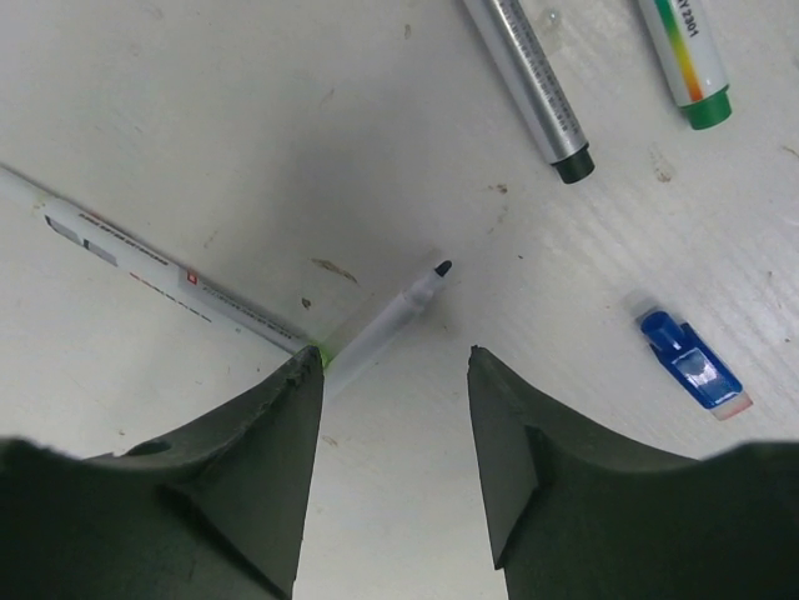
How far apart are the jaw tips and the black-ended pen located at (506, 31)? -> about 9.2 cm
Tell me which way, left or right, the TCP should go for the blue pen located at (681, 350). -> right
Give me the range from the camera to the blue pen located at (681, 350). -> about 14.1 cm
